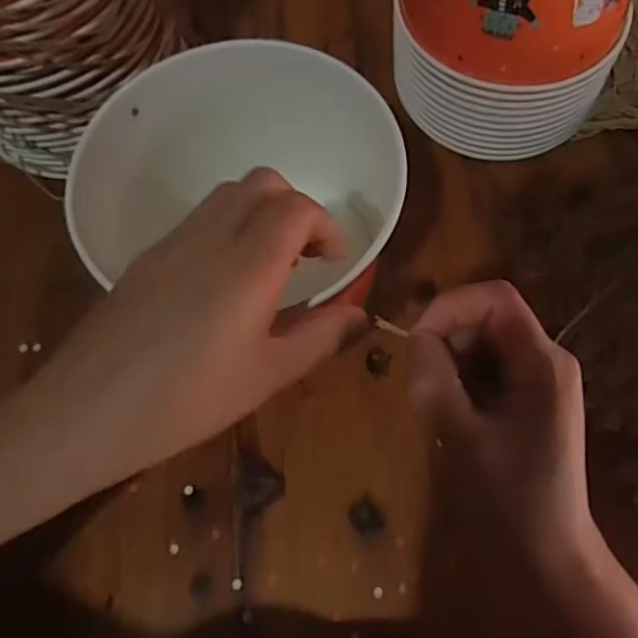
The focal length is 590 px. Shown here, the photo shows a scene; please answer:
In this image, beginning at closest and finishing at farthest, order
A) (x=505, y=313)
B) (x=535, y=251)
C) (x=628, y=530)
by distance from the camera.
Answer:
(x=505, y=313), (x=628, y=530), (x=535, y=251)

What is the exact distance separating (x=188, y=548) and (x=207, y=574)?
18 mm

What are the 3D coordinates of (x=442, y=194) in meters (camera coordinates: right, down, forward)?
(0.093, -0.093, 0.425)

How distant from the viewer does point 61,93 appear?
1.242 ft

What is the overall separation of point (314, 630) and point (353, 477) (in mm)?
81

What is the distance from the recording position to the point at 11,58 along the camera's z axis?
13.45 inches

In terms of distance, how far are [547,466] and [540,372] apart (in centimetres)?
3.6

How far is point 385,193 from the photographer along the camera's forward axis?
0.427 m

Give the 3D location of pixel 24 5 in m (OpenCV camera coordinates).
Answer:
(-0.154, -0.169, 0.321)

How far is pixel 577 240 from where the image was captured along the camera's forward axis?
38.4 cm

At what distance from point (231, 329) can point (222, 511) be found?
19.7 cm

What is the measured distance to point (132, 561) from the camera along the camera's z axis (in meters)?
0.383

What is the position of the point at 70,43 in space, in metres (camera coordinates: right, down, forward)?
(-0.142, -0.162, 0.352)

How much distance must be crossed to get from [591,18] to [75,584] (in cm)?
43.7

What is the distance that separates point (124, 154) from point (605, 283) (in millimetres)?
302

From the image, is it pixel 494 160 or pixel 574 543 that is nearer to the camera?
pixel 574 543

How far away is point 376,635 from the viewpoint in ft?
1.155

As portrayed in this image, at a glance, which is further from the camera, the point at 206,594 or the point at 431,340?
the point at 206,594

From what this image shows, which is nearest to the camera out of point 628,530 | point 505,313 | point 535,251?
point 505,313

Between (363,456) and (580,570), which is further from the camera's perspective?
(363,456)

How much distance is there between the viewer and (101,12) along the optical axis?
1.152ft

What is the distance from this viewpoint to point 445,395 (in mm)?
235

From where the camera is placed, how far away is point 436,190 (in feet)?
1.400
